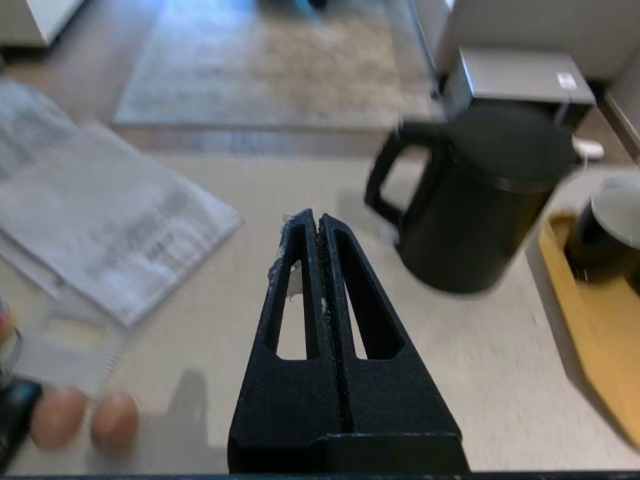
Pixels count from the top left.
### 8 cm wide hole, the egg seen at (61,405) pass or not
Yes

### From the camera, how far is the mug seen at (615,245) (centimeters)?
46.3 cm

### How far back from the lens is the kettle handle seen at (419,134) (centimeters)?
42.6 cm

